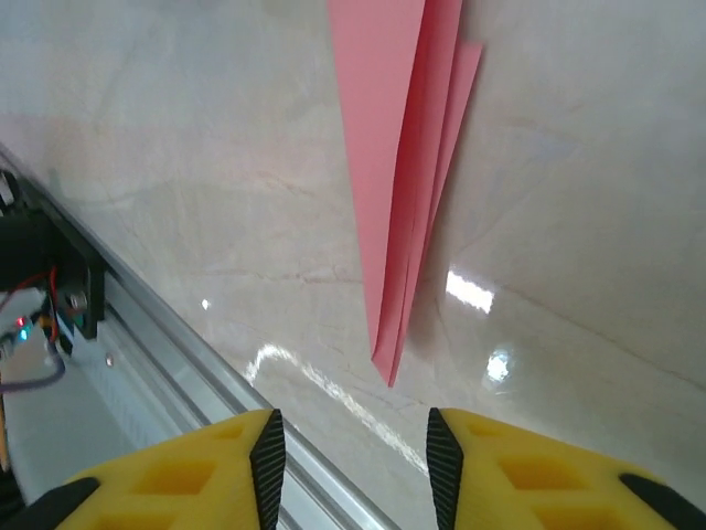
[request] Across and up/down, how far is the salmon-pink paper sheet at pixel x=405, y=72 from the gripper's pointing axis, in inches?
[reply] 0.5in right, 2.7in up
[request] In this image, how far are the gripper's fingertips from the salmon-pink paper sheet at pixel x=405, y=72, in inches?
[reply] 3.6in
